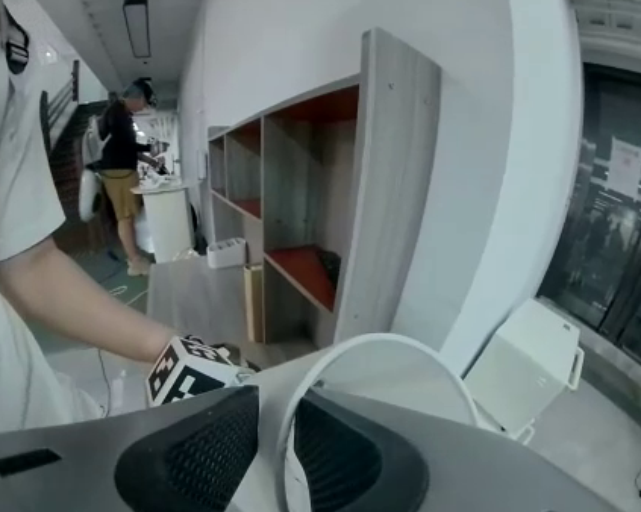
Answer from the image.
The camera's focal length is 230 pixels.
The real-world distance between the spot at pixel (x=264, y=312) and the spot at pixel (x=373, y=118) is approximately 48.9 centimeters.
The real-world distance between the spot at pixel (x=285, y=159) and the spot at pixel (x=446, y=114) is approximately 29.7 centimeters.
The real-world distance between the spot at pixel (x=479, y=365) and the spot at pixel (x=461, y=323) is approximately 40.8 centimeters.
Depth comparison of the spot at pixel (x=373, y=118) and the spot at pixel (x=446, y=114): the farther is the spot at pixel (x=446, y=114).
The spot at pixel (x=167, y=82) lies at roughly 300.8 centimeters from the camera.
